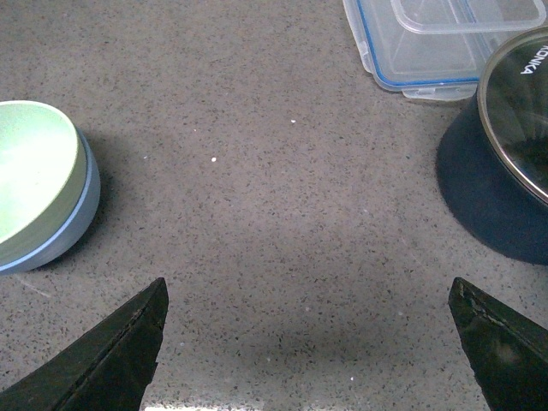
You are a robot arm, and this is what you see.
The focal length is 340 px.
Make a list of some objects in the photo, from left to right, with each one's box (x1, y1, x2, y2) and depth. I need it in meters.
1. light green bowl: [0, 101, 86, 265], 0.287 m
2. blue bowl: [0, 130, 100, 275], 0.239 m
3. dark blue pot: [437, 96, 548, 265], 0.249 m

